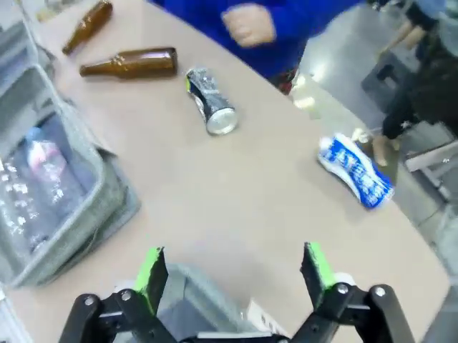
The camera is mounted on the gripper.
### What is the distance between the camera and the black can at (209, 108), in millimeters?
374mm.

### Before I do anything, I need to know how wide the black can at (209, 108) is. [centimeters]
4.4cm.

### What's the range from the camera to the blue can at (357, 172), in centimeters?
35.3cm.

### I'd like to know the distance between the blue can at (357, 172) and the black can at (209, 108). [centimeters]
24.1cm.

